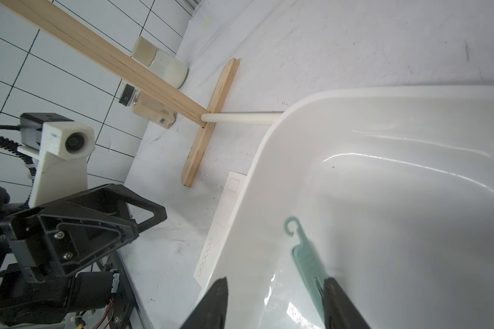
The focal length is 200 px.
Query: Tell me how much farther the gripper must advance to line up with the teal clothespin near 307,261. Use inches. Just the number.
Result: 2.2
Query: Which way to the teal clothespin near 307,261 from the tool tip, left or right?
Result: right
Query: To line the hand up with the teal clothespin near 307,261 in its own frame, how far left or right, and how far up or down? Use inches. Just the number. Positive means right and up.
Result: [1.0, -1.7]
